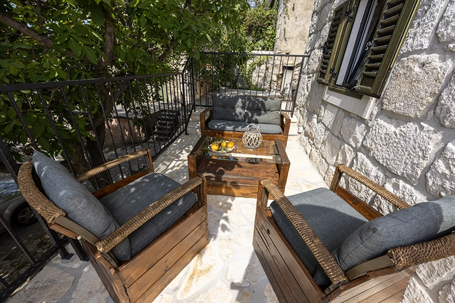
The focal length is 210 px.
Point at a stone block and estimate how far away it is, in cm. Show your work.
Location: (402, 145)
Edges: (367, 134), (429, 155)
Span in pixels = sqrt((429 - 367)^2 + (155 - 134)^2) = 65 px
Actual span ≈ 36.8 cm
Depth = focal length * actual span / span in pixels = 210 * 36.8 / 65 = 118.9 cm
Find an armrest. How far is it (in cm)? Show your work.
Location: (150, 212)
Edges: (97, 247), (203, 178)
Span in pixels = sqrt((203 - 97)^2 + (247 - 178)^2) = 126 px
Actual span ≈ 51.7 cm
Depth = focal length * actual span / span in pixels = 210 * 51.7 / 126 = 86.2 cm
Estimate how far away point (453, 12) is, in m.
0.977
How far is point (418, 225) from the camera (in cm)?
58.2
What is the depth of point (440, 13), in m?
1.038
